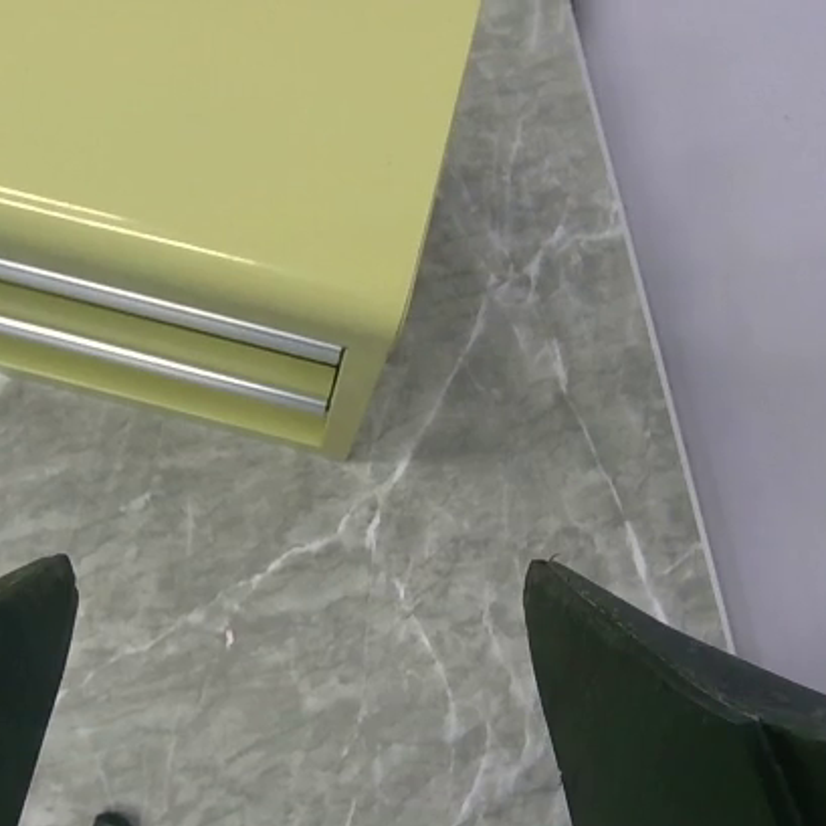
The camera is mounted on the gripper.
Do we move right or left to line up with the ribbed silver drawer strip @ (21, 273)?
A: right B: left
B: left
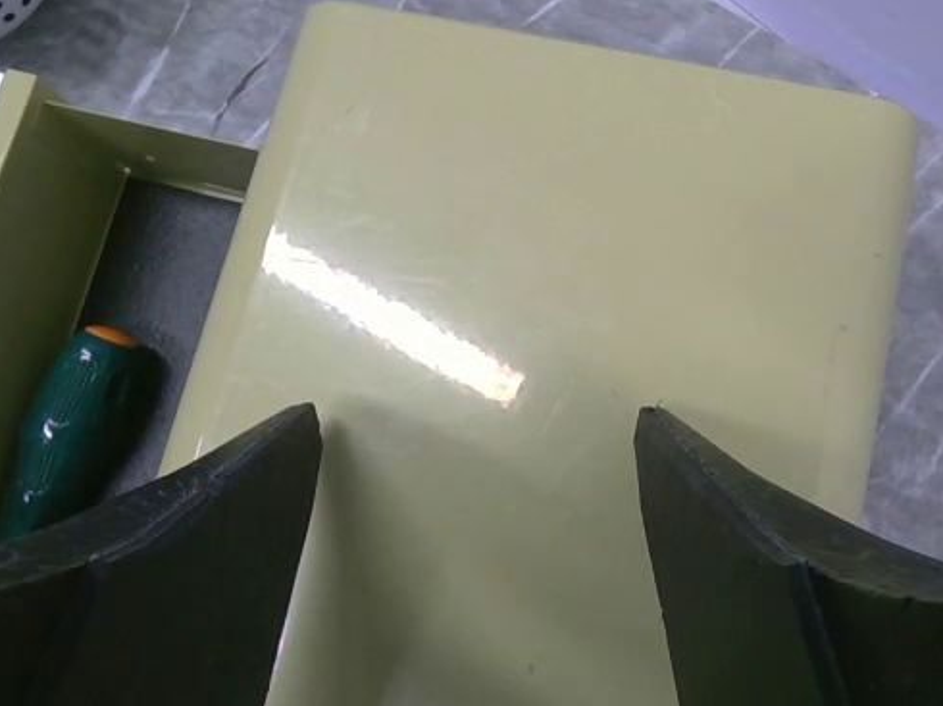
Do we move right or left to line up with the drawer @ (58, 181)?
A: left B: right
A: left
